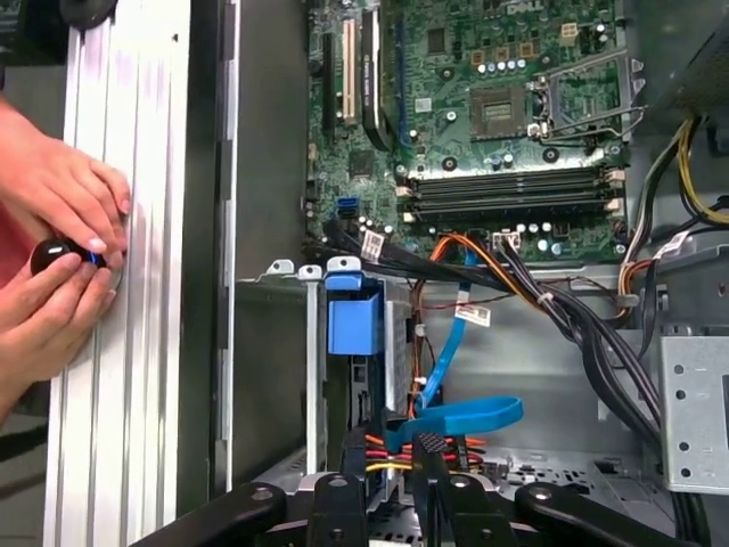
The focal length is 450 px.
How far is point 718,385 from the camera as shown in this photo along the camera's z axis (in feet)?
0.584

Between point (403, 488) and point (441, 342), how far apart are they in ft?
0.449

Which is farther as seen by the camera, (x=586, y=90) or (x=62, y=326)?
(x=62, y=326)

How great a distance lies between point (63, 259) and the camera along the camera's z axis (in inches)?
16.09

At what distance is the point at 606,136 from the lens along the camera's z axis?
1.088 ft

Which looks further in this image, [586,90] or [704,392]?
[586,90]

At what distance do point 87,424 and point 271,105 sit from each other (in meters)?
0.376

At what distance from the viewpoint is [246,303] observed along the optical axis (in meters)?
0.290

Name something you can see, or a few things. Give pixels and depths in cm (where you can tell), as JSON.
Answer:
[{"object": "small dark knob", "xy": [55, 254], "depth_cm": 41.4}, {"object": "flat blue ribbon cable", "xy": [456, 416]}]

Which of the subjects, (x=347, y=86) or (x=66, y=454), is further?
(x=66, y=454)

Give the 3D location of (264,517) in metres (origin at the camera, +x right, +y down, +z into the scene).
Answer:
(-0.022, 0.053, 0.100)

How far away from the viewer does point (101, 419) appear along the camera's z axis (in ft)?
1.480

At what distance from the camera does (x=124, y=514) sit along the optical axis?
1.425ft

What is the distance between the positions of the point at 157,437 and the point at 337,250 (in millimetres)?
272

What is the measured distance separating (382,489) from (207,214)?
0.541 feet

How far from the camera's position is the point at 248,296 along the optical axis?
0.293 meters

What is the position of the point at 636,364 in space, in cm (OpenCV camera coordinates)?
(14.8, 4.5, 24.1)

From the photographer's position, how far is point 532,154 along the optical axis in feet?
1.136
